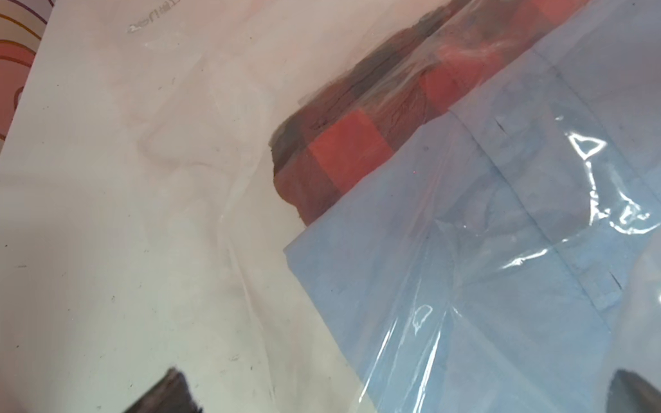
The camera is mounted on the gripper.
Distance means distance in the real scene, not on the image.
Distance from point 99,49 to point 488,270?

0.425 meters or so.

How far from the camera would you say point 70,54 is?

It's about 0.462 meters away.

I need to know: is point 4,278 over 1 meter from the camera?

No

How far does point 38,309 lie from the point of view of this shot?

Around 0.393 meters.

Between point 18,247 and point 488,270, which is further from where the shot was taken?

The farther one is point 18,247.

